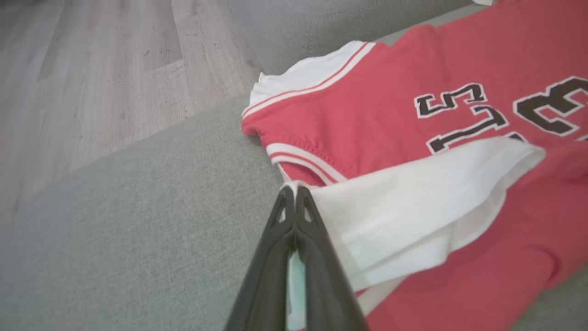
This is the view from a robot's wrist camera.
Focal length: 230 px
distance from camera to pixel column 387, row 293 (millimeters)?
118
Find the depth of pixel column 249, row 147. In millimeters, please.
198
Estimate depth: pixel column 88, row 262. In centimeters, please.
17.1
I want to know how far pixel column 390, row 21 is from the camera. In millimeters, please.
365
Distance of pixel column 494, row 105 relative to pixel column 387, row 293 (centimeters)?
16.5
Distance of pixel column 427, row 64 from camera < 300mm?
yes
